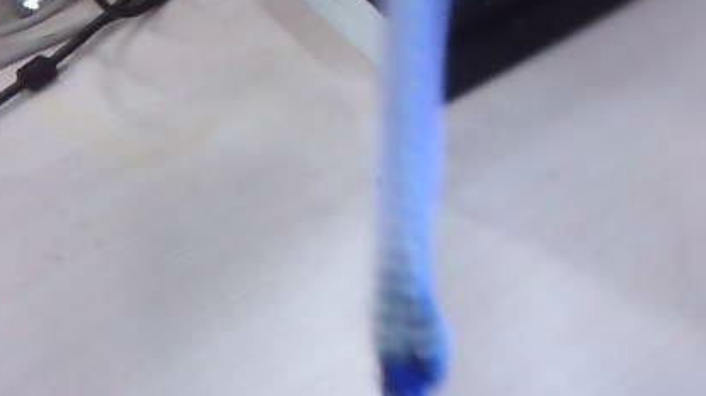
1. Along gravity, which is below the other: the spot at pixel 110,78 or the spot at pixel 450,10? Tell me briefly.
The spot at pixel 110,78 is lower.
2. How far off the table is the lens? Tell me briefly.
It's 32 cm up.
